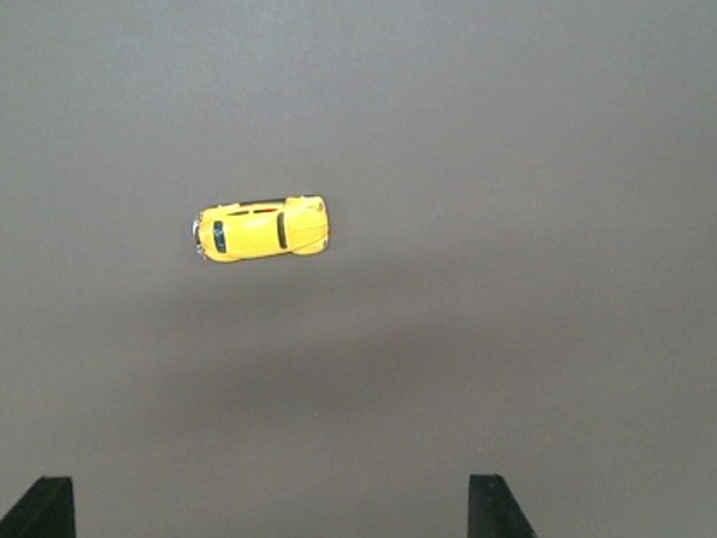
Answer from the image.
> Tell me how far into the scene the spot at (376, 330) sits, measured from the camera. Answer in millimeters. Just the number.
579
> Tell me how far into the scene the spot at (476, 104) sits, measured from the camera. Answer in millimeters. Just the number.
543
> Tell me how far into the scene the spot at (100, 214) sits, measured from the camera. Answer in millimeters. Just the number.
535
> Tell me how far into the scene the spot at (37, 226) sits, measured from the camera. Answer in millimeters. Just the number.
532
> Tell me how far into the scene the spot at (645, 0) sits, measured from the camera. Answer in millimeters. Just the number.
537
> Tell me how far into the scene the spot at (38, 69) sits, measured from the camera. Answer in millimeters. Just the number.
505
